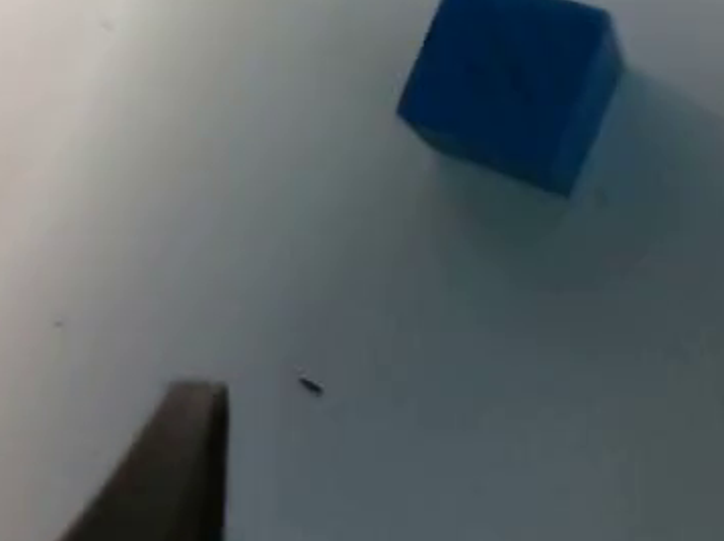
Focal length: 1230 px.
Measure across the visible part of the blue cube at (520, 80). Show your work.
Physical size ≈ 6.4 cm
Endpoints: (421, 43), (606, 112)
Size in pixels = √((606 − 421)² + (112 − 43)²) = 197 px
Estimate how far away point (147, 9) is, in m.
0.47
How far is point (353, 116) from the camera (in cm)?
43.0
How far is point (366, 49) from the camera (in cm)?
43.5
